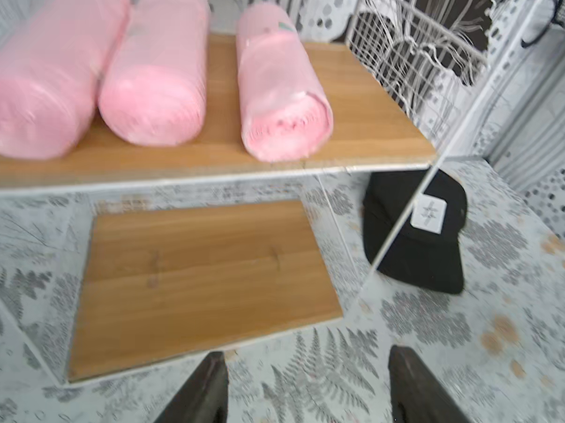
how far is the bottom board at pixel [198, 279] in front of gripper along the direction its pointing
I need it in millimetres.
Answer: roughly 236 mm
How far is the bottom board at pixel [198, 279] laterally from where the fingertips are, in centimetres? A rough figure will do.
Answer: left: 13 cm
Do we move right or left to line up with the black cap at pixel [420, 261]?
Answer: right
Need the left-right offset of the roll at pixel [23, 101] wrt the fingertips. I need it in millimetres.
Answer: left: 121 mm
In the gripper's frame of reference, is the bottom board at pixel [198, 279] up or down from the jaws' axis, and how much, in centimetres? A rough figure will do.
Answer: down: 19 cm
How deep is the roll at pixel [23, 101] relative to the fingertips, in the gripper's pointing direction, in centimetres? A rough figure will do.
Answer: roughly 7 cm
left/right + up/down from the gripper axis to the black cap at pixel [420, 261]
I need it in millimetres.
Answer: right: 174 mm, then down: 229 mm
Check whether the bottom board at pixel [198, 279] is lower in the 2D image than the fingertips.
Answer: no
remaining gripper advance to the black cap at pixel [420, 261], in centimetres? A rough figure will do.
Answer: roughly 32 cm
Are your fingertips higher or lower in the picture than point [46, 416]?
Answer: higher
